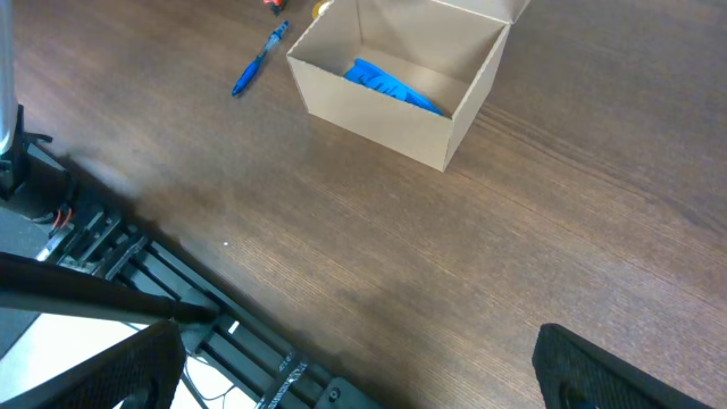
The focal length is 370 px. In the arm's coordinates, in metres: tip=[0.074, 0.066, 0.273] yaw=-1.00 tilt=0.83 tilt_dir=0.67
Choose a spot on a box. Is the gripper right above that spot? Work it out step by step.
Box: pixel (429, 40)
Going straight down, the gripper lands at: (392, 353)
Error right in the picture: about 0.057 m
Error up in the picture: about 0.354 m
Picture right, in the arm's axes = (cos(yaw), sin(yaw)) = (cos(-1.00), sin(-1.00)) = (0.540, -0.841)
Picture up, in the arm's axes = (-sin(yaw), cos(yaw)) = (0.841, 0.540)
Move = error right * picture right + error up * picture up = 0.057 * (0.540, -0.841) + 0.354 * (0.841, 0.540) = (0.328, 0.143) m
New position = tip + move = (0.074, 0.066) + (0.328, 0.143) = (0.402, 0.209) m
Length of the move = sqrt(0.328^2 + 0.143^2) = 0.358 m
Lined up (within 0.02 m)? 0.358 >= 0.02, so no
